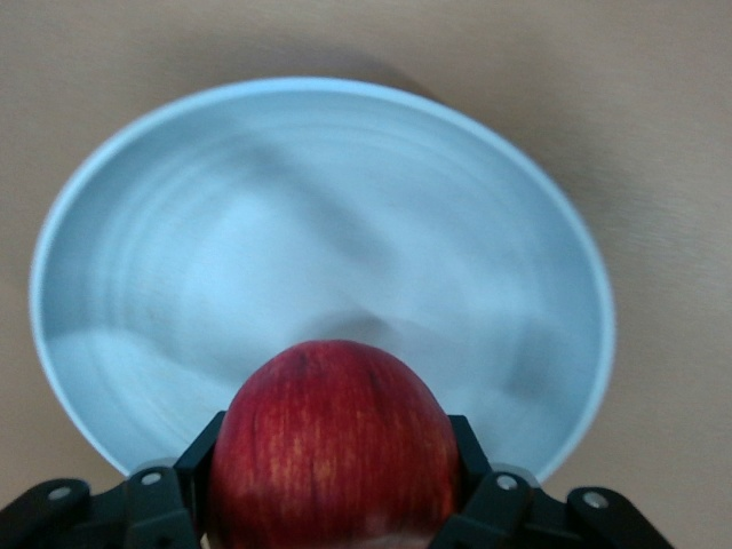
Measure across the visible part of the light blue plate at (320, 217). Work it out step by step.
Real span ≈ 18.3 cm
Edge pixels: (31, 273), (609, 282)
Span in the image = √((609 - 31)² + (282 - 273)²) = 578 px
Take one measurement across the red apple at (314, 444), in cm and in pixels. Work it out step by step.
Real span ≈ 6.6 cm
Edge pixels: (215, 444), (455, 444)
Span in the image = 455 - 215 = 240 px
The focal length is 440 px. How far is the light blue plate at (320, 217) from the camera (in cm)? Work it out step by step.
Depth = focal length · real span / span in the image = 440 · 18.3 / 578 = 13.9 cm
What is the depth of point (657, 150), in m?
0.146
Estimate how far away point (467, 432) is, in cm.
14.0
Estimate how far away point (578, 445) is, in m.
0.210
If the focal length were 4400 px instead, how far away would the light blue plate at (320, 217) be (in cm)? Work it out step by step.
Depth = focal length · real span / span in the image = 4400 · 18.3 / 578 = 139.3 cm
